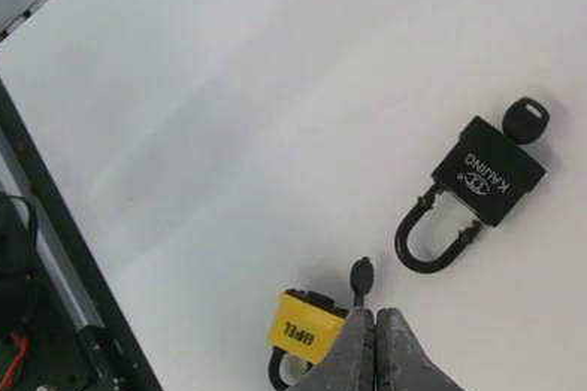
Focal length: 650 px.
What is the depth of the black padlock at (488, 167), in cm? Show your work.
Physical size ≈ 13.3 cm
Edge pixels: (400, 260), (545, 109)
Size in the image = √((545 - 400)² + (260 - 109)²) = 209 px
Depth = focal length × physical size / size in the image = 650 × 13.3 / 209 = 41.4 cm
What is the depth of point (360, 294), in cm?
41.7
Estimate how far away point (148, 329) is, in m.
0.469
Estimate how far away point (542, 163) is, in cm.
41.5
